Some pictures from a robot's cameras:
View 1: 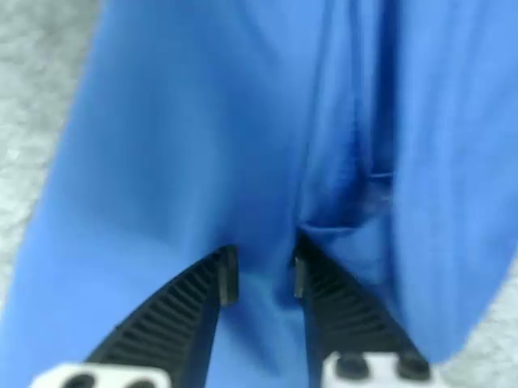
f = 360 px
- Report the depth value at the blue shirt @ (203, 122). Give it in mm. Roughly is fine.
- about 116 mm
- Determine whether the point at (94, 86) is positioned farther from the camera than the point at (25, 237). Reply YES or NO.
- NO
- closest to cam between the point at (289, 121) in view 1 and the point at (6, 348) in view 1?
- the point at (289, 121) in view 1
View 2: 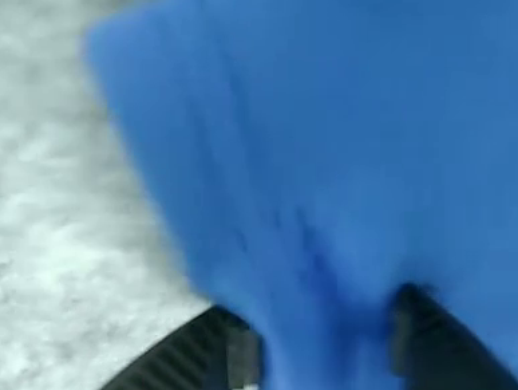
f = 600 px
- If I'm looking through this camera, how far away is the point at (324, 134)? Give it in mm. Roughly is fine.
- about 104 mm
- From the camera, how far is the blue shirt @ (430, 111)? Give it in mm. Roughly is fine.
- about 102 mm
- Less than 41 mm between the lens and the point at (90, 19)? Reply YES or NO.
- NO
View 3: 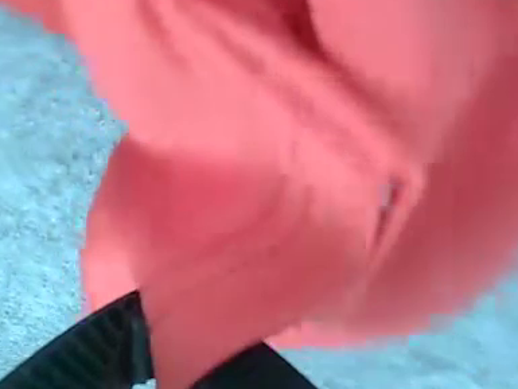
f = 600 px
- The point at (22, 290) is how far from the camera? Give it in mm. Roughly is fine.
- about 179 mm
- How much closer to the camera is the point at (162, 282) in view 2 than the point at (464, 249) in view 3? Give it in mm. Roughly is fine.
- 21 mm
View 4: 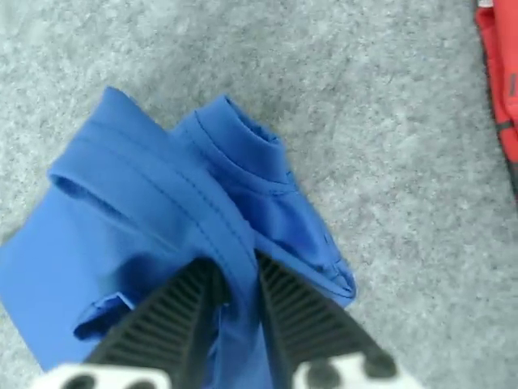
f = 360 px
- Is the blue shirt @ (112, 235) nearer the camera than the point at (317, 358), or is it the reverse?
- the point at (317, 358)
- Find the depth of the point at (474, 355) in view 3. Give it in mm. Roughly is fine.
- about 176 mm
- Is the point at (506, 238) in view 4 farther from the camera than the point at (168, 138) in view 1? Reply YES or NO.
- YES
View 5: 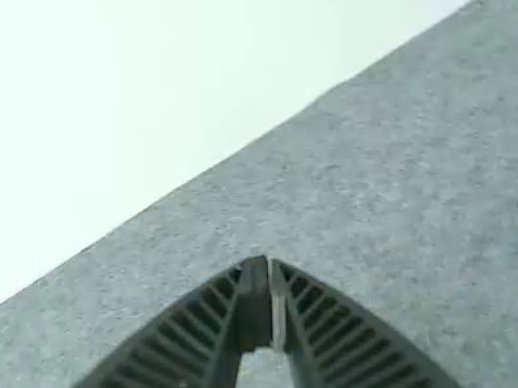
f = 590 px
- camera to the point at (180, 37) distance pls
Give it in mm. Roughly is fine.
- about 498 mm
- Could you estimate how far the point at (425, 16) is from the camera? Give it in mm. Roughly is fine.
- about 621 mm
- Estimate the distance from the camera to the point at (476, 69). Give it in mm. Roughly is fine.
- about 548 mm
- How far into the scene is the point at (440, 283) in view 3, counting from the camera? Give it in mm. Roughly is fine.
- about 144 mm
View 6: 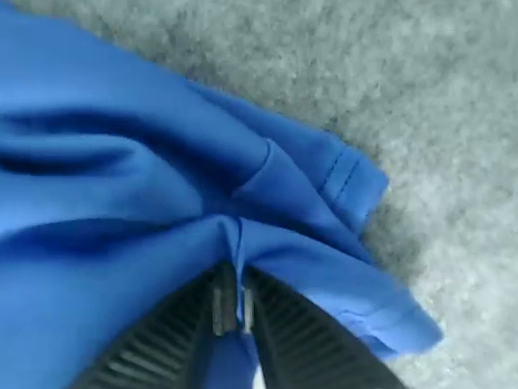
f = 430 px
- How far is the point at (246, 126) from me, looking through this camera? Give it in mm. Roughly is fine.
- about 128 mm
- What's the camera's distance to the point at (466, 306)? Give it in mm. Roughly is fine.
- about 161 mm
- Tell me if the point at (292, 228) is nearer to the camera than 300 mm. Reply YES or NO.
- YES
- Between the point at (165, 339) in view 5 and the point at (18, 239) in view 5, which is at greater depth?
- the point at (18, 239) in view 5
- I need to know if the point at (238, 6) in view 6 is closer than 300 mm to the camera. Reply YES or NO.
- YES
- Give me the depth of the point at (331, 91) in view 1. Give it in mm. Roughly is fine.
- about 109 mm
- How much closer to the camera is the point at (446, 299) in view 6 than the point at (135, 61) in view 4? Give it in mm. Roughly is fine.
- 44 mm
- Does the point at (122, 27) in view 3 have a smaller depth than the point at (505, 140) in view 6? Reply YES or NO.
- YES
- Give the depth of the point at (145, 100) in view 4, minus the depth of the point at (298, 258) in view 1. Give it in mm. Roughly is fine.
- 84 mm
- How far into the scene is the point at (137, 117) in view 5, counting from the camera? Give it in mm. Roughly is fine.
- about 512 mm
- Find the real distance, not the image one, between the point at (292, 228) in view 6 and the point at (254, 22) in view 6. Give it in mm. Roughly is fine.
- about 64 mm
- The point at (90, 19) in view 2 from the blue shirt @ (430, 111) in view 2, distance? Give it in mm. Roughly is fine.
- about 57 mm
